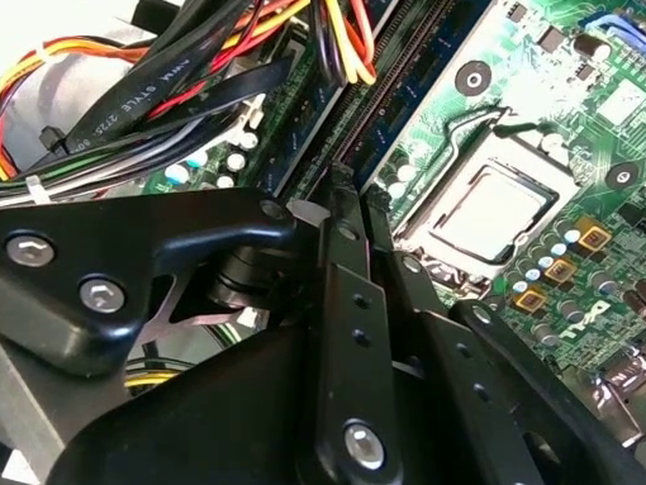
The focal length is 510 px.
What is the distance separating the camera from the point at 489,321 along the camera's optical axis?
119 mm

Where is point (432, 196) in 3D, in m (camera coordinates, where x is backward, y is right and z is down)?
(-0.187, 0.040, -0.017)

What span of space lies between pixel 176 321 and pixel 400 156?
0.105 meters

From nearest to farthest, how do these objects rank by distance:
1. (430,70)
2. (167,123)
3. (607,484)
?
(607,484) → (167,123) → (430,70)

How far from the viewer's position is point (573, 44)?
0.161 m

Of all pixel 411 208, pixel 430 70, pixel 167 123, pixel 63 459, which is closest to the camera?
pixel 63 459

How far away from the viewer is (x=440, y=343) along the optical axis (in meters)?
0.094

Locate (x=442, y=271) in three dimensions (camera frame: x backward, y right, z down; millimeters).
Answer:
(-207, 49, 12)

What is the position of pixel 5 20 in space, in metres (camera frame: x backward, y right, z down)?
(-0.162, -0.106, -0.074)

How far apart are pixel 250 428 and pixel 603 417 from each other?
25.0cm

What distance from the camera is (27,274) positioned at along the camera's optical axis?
2.62 inches

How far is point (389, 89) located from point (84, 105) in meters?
0.108

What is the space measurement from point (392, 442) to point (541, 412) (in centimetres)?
4.7

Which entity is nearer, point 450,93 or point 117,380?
point 117,380

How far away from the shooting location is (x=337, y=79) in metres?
0.101

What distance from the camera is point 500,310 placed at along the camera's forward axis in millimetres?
227

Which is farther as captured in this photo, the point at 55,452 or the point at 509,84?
the point at 509,84

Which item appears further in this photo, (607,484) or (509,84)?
(509,84)

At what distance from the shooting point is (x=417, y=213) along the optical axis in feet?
0.625

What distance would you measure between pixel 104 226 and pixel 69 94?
4.64 inches

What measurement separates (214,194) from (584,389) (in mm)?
236

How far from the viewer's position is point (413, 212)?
0.191m

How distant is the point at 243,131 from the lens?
0.158 metres
